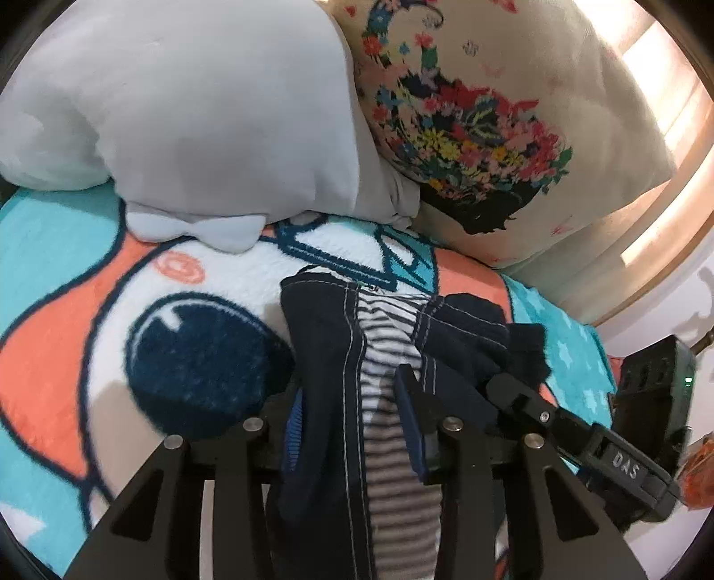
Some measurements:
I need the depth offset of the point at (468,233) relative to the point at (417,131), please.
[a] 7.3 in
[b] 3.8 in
b

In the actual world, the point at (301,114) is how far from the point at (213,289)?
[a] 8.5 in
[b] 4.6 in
b

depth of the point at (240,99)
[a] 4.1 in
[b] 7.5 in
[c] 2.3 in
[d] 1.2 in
a

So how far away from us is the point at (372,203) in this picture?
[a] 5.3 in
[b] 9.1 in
b

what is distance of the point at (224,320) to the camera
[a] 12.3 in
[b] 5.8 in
b

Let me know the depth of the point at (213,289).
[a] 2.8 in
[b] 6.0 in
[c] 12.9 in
b

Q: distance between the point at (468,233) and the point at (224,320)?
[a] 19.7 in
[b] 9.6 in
b

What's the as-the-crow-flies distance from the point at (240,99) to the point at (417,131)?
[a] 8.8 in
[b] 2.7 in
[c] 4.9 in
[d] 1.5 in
c

